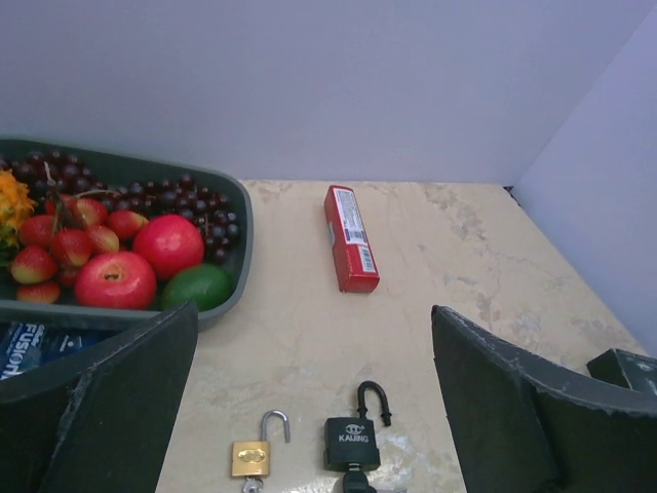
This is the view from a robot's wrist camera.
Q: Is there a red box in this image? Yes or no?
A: Yes
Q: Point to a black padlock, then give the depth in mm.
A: column 351, row 444, 411 mm
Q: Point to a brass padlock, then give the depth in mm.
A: column 250, row 457, 392 mm
